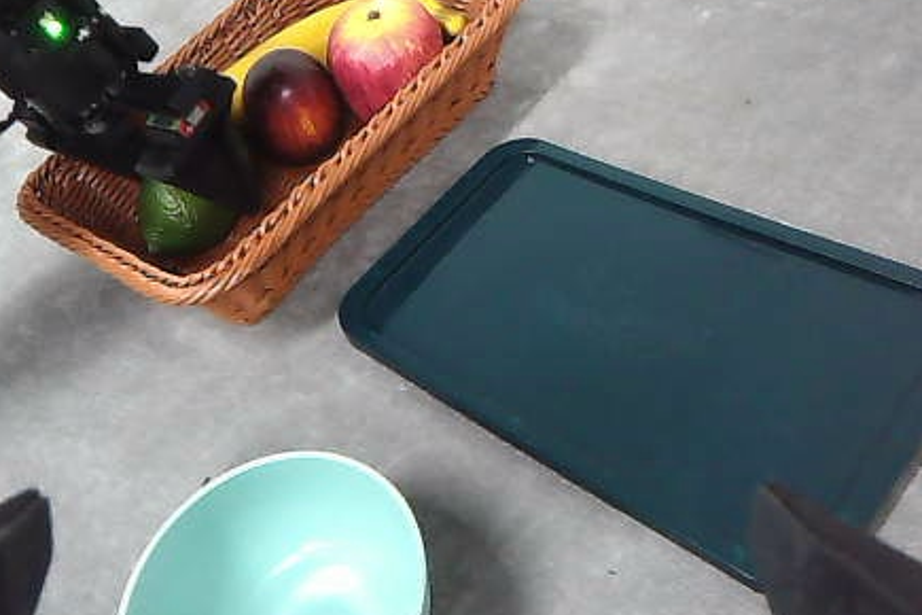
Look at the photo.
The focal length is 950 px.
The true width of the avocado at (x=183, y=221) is 1.8 inches.
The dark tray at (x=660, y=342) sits 17.1 inches from the camera.
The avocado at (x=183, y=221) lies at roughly 20.9 inches from the camera.
